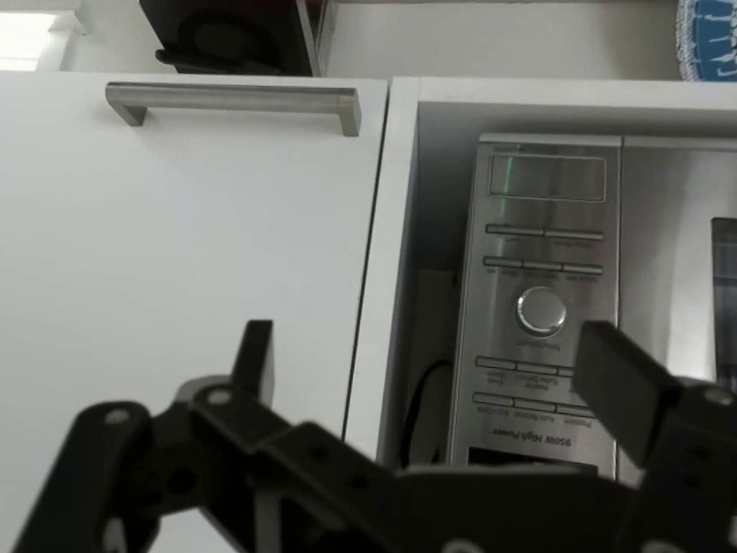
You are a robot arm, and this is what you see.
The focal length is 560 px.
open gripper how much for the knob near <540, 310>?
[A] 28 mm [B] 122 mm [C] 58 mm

[A]

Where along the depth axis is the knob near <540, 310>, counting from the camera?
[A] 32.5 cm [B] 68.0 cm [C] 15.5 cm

[A]

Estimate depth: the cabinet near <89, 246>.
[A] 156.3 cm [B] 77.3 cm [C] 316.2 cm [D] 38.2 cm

[D]

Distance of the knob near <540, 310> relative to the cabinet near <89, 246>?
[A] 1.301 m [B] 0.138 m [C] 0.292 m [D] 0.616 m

[C]

